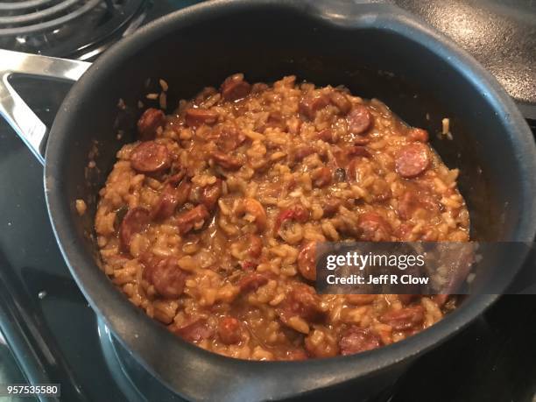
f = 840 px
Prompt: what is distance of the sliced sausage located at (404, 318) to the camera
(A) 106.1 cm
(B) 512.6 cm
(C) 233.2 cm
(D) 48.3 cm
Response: D

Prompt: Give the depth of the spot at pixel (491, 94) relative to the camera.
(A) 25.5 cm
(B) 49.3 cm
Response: B

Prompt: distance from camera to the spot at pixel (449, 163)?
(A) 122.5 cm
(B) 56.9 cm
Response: B

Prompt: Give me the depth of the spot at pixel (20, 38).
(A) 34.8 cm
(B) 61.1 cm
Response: B

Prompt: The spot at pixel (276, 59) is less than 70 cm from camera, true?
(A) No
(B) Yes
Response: B

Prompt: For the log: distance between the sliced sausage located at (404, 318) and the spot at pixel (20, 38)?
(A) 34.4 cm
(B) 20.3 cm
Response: A

